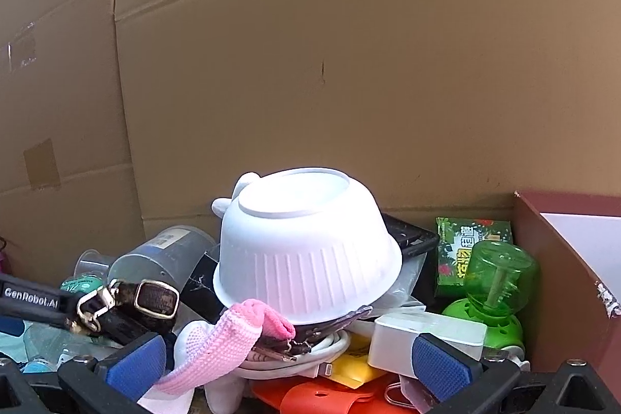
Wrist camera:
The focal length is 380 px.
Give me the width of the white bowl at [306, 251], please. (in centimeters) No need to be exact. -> roughly 10cm
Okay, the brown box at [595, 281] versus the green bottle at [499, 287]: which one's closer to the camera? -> the brown box
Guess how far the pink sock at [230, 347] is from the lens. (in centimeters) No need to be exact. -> It's 15cm away.
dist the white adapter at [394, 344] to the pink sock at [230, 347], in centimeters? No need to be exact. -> ~8cm
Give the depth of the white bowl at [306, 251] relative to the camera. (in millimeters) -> The depth is 186mm.
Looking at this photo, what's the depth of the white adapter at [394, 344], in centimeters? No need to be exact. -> 17cm.
